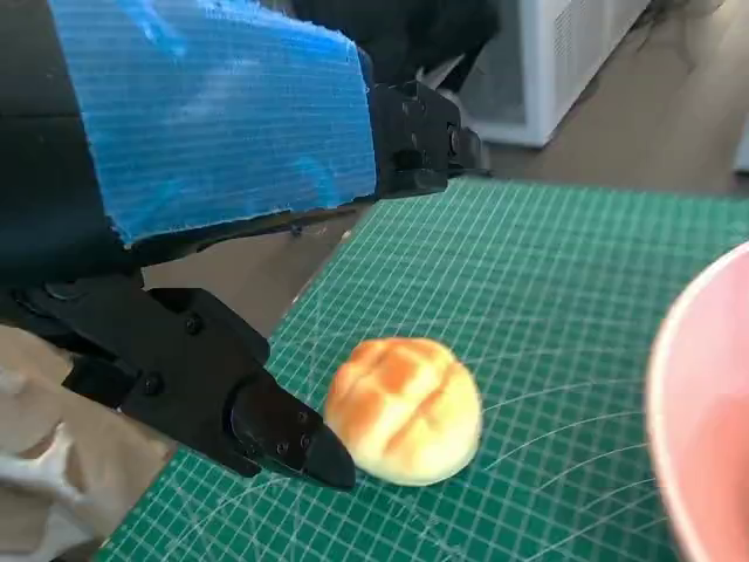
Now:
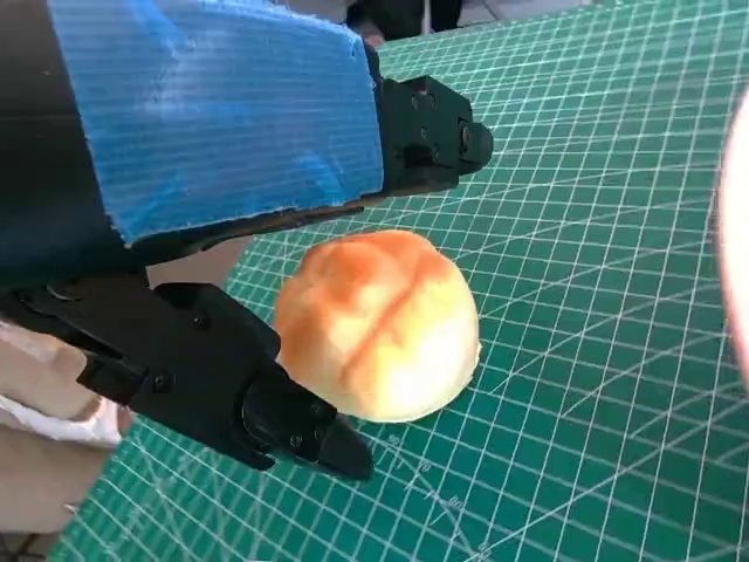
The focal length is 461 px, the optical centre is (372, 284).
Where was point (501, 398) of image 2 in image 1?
[493, 474]
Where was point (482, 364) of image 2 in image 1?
[480, 448]
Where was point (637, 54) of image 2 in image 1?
[595, 234]
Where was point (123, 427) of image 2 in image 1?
[68, 471]
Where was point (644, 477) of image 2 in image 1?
[589, 539]
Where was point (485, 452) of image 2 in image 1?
[480, 513]
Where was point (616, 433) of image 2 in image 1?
[573, 507]
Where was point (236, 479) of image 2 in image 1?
[272, 521]
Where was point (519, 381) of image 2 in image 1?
[506, 462]
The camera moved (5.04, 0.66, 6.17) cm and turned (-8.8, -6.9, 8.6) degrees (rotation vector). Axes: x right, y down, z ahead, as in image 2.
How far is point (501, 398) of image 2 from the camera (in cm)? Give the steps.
Same point in image 1: (493, 474)
Lens distortion: small
Corrected for the turn = (493, 474) rotated by (8.8, 6.9, -8.6) degrees = (569, 378)
Disparity in x = 569 − 501 = 68 px
Pixels from centre = 569 − 372 = 197 px
Depth = (focal length × move right − pixels from centre × move ahead) ÷ disparity = (461 × 5.04 − 197 × 6.17) ÷ 68 = (2323.44 − 1215.49) ÷ 68 = 1107.95 ÷ 68 = 16.3 cm
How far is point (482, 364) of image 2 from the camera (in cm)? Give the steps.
Same point in image 1: (480, 448)
Lens distortion: small
Corrected for the turn = (480, 448) rotated by (8.8, 6.9, -8.6) degrees = (553, 355)
Disparity in x = 553 − 482 = 71 px
Pixels from centre = 553 − 372 = 181 px
Depth = (focal length × move right − pixels from centre × move ahead) ÷ disparity = (461 × 5.04 − 181 × 6.17) ÷ 71 = (2323.44 − 1116.77) ÷ 71 = 1206.67 ÷ 71 = 17.0 cm
